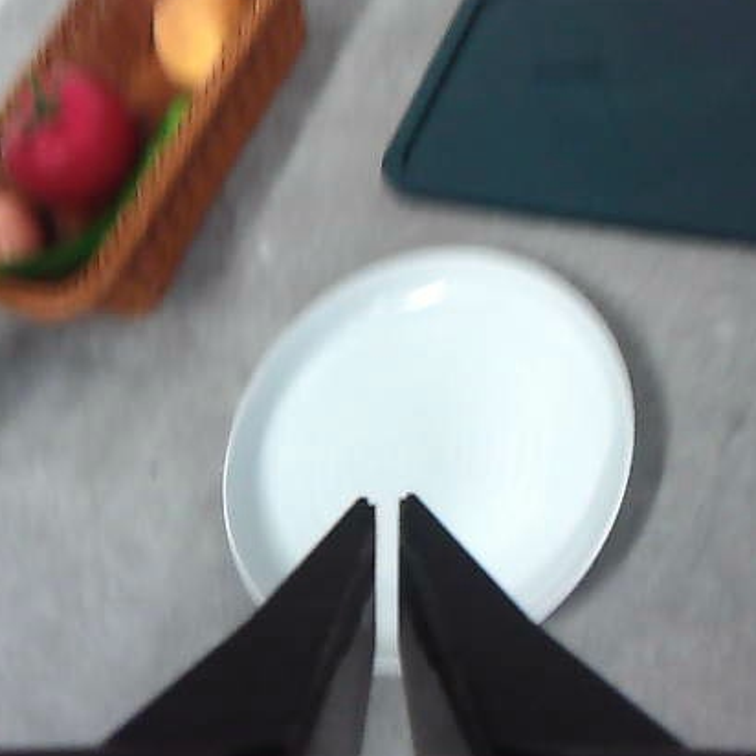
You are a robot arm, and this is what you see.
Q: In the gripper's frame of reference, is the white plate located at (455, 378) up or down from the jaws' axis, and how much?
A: 3.3 inches down
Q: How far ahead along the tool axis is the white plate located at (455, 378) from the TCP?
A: approximately 9.2 inches
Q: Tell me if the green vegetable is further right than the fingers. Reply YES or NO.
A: NO
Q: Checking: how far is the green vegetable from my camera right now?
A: approximately 18.9 inches
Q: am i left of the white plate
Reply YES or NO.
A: YES
